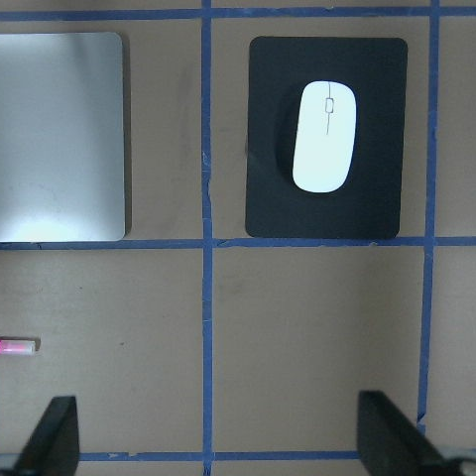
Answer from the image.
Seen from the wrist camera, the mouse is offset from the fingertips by 133 millimetres to the right.
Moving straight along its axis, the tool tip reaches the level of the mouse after 323 millimetres.
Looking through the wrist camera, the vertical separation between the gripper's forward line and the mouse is 127 millimetres up.
